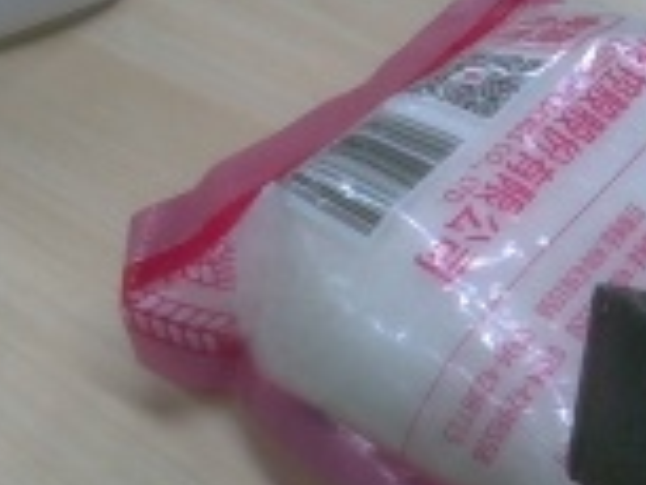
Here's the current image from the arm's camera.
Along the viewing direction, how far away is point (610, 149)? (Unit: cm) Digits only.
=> 17.1
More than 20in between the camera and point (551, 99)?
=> no
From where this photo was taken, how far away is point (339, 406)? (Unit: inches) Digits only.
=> 6.0
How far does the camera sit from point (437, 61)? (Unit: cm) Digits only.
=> 21.1
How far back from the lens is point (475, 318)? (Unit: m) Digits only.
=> 0.144
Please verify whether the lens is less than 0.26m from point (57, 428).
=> yes
